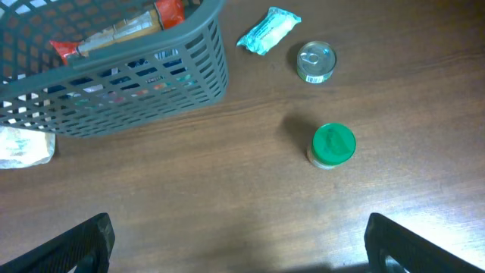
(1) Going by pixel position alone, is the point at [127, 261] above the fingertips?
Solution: no
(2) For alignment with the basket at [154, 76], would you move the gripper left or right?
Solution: left
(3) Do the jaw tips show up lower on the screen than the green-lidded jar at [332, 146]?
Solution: yes
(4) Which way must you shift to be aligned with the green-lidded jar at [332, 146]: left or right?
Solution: right
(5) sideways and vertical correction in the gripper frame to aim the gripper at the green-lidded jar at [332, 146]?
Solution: 142mm right; 103mm down
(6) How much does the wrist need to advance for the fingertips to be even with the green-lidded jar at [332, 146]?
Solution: ~271mm
